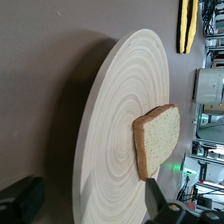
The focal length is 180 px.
[request] What's farther from the viewpoint: the surface at (126, 79) or the surface at (61, 77)?
(A) the surface at (126, 79) (B) the surface at (61, 77)
[reply] (A) the surface at (126, 79)
[request] For this image, is the surface at (167, 132) less than 600 mm away from the camera?
(A) No (B) Yes
[reply] (B) Yes
[request] Compute the depth of the surface at (98, 25) in camera coordinates.
(A) 193 mm (B) 88 mm
[reply] (A) 193 mm
[request] How far away does the plate at (109, 140) sit from the point where this was shot?
(A) 117 mm (B) 228 mm (C) 60 mm (D) 445 mm
[reply] (B) 228 mm
